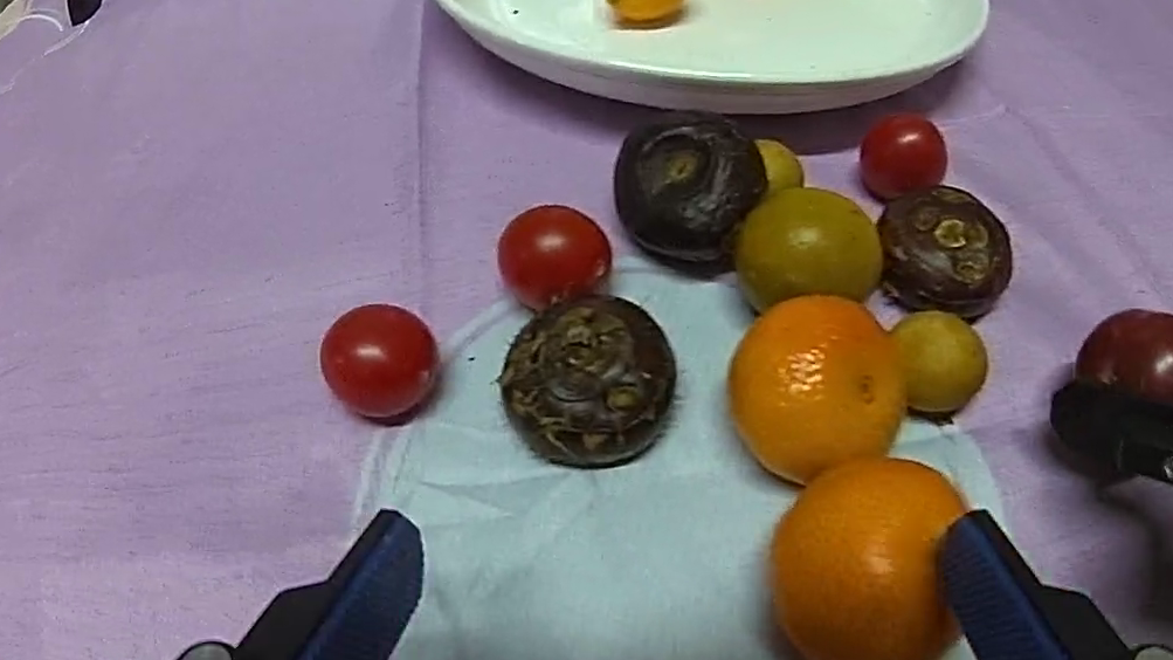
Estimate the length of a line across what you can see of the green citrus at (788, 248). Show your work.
Actual size ≈ 3.8 cm
Edges: (733, 254), (878, 239)
Apparent size = √((878 − 733)² + (254 − 239)²) = 146 px
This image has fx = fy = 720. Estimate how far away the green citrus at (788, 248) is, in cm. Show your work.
Distance from the camera = focal length × actual size ÷ apparent size = 720 × 3.8 ÷ 146 = 18.7 cm
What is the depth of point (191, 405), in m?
0.17
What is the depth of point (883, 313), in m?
0.20
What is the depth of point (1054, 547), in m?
0.16
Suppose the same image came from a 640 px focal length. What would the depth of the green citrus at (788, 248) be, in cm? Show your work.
Distance from the camera = focal length × actual size ÷ apparent size = 640 × 3.8 ÷ 146 = 16.7 cm
